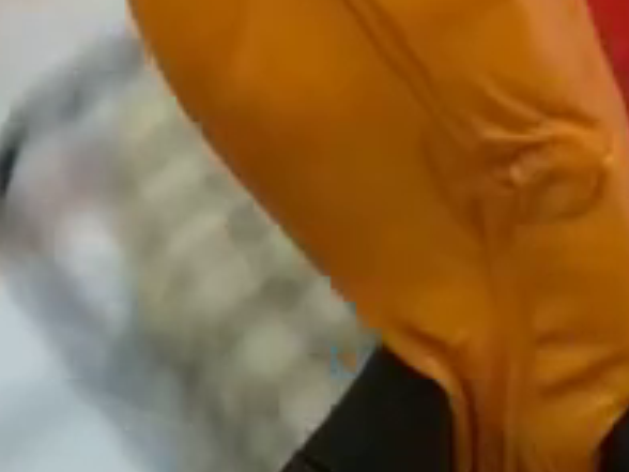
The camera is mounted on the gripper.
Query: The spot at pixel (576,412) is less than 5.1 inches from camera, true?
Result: yes
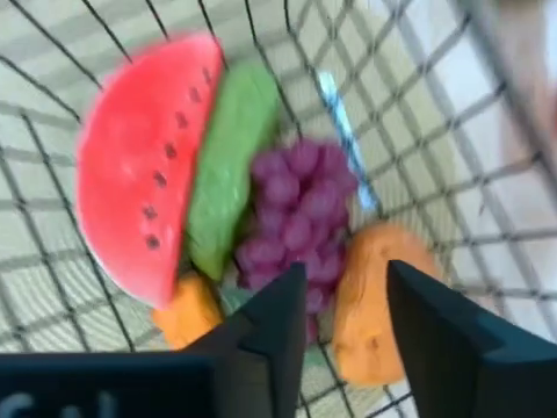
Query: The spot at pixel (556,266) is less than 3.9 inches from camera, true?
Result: no
